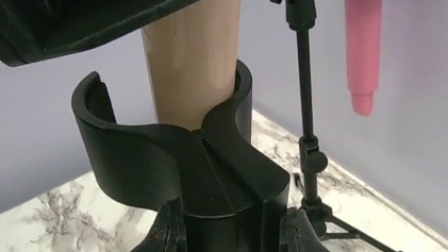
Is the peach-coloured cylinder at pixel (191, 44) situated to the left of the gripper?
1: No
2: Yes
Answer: 2: Yes
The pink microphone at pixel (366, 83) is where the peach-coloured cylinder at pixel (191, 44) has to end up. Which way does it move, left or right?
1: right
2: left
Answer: 1: right
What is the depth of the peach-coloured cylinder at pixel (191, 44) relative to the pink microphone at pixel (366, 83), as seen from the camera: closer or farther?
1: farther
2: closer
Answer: 2: closer
